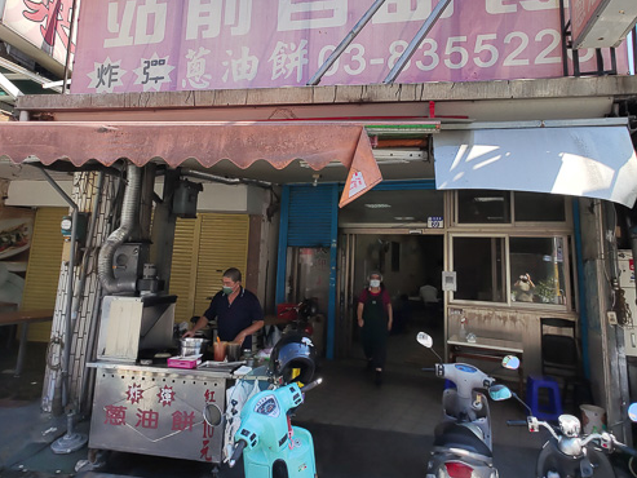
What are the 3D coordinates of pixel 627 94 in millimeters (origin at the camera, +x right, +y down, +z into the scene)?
(3029, -1435, 4332)

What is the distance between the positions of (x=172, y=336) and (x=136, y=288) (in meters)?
0.76

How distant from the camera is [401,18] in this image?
5.12m

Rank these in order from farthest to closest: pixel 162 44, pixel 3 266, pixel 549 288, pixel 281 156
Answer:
1. pixel 3 266
2. pixel 549 288
3. pixel 162 44
4. pixel 281 156

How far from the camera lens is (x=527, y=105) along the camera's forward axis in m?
4.62

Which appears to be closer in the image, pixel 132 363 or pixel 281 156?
pixel 281 156

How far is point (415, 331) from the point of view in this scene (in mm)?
12348

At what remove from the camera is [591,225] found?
6.02m

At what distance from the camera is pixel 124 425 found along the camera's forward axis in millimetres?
4893

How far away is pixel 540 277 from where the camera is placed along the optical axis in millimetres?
7240

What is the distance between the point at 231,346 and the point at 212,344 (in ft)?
1.97

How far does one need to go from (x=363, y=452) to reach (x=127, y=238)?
373cm

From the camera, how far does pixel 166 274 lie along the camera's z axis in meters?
6.22

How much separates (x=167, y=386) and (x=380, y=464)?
93.7 inches

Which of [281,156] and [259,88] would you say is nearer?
[281,156]

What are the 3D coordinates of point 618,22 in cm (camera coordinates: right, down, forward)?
(257, -187, 370)

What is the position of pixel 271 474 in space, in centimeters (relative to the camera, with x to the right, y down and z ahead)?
(-30, 145, 304)

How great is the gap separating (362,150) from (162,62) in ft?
12.0

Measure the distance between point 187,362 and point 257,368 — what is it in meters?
0.71

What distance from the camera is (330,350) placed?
8.80 m

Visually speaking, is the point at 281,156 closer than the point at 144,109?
Yes

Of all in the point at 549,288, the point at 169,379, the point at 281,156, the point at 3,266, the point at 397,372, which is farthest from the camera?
the point at 3,266

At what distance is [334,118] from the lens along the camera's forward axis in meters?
5.07
